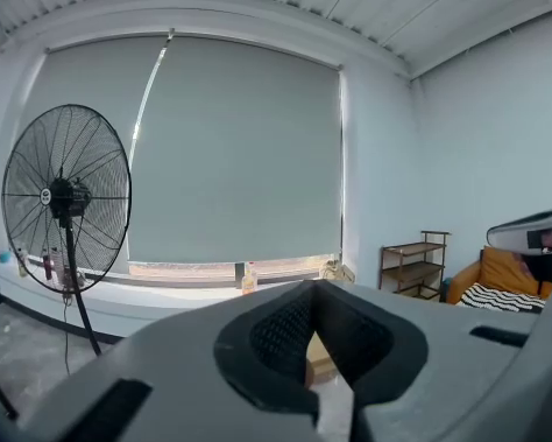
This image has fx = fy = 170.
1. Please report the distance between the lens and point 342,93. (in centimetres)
About 143 centimeters.
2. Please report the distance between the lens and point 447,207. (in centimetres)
About 131 centimeters.
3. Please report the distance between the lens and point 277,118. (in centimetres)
About 132 centimeters.
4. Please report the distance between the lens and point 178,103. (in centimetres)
About 113 centimeters.
